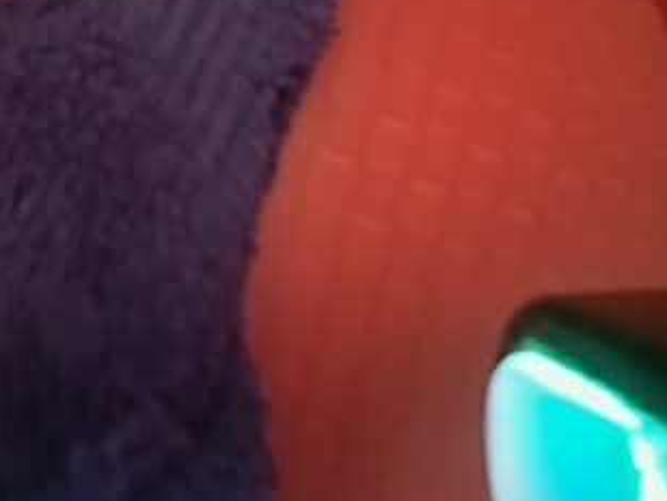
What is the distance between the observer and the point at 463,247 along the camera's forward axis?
0.399 feet

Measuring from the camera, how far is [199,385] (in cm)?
9.3

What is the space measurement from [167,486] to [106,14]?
0.062 metres

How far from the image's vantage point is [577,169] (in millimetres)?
127

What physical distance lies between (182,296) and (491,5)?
7.3 cm

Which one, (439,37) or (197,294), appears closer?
(197,294)

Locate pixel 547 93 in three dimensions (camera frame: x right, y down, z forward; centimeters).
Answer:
(3.7, -2.7, 12.5)

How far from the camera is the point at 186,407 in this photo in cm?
9.2

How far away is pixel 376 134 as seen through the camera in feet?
0.383

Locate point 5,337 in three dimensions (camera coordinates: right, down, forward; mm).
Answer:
(-42, 12, 88)

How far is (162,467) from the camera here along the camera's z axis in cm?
9.2

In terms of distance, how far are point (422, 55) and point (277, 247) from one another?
1.58 inches

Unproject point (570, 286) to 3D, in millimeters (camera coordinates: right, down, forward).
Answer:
(40, 6, 127)

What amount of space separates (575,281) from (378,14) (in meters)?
0.056

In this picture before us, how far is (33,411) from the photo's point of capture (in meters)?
0.089

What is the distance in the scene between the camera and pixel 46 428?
8.9 centimetres

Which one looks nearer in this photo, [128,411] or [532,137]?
[128,411]

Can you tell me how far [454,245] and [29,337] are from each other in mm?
68

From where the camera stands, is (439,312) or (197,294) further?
(439,312)

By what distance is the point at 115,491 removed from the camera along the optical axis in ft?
0.296
